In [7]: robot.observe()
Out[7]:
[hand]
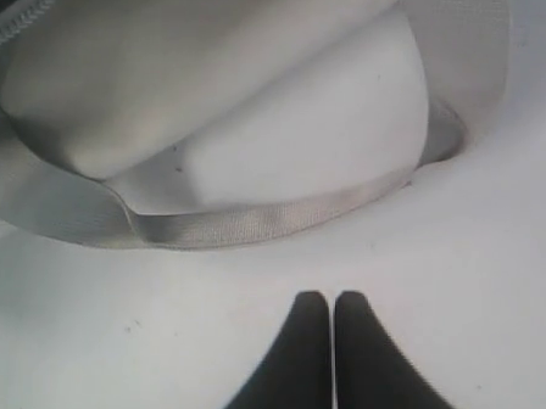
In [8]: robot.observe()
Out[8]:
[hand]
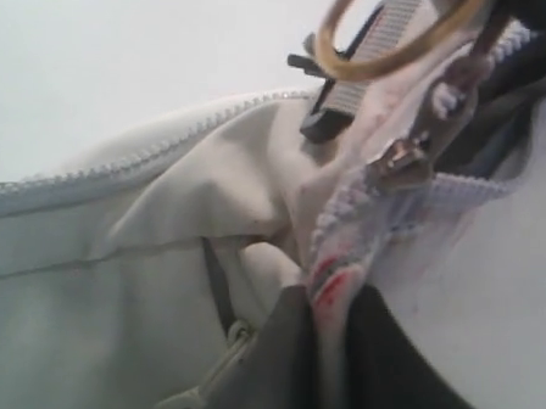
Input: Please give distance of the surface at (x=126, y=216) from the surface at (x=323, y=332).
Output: 0.121 m.
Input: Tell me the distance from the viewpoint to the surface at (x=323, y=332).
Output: 0.105 m.
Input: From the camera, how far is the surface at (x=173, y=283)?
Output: 0.206 m.
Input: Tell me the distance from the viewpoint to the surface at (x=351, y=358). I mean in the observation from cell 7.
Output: 0.090 m.
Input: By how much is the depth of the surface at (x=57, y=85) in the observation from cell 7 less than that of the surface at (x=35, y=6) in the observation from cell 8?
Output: 0.041 m.
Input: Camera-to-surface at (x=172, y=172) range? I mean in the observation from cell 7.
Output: 0.275 m.
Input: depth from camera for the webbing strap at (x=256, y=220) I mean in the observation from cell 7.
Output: 0.262 m.
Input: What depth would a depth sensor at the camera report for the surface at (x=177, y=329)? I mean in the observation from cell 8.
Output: 0.201 m.
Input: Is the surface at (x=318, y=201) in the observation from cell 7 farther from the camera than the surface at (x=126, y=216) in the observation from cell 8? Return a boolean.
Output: True
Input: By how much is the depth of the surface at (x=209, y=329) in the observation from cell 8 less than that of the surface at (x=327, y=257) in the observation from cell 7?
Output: 0.053 m.
